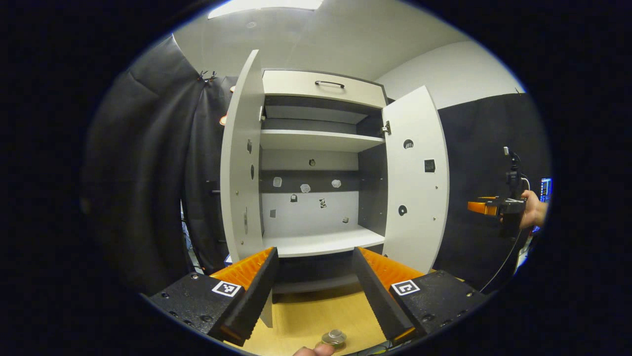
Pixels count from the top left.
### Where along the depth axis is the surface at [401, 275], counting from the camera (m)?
0.081

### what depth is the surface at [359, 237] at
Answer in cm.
62.4

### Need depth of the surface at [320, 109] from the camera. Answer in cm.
63.1

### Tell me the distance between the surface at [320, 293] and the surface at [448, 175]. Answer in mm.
718

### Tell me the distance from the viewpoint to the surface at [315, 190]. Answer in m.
0.770

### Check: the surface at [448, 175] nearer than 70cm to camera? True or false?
True

